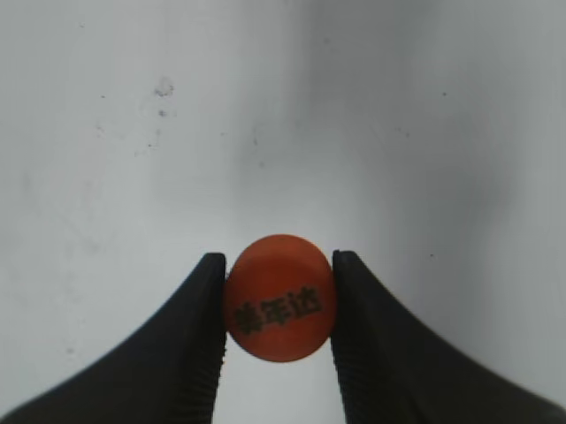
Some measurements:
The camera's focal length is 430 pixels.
Which is farther away in this picture, pixel x=248, y=27 or pixel x=343, y=261? -> Pixel x=248, y=27
How far into the scene is pixel x=49, y=53, counting from the camera? Give it in cm. -> About 17.7 cm
camera to pixel x=359, y=405 distance pls
Give it in cm. -> About 8.8 cm
Judging from the image, how far is pixel x=359, y=405 from pixel x=447, y=122? Give it in cm. -> About 12.1 cm
How far off is pixel x=49, y=53 from pixel x=471, y=123? Give it in cm. -> About 17.1 cm
Determine whether pixel x=471, y=123 is located at a distance greater than 31 cm from the camera. (Y/N) -> N
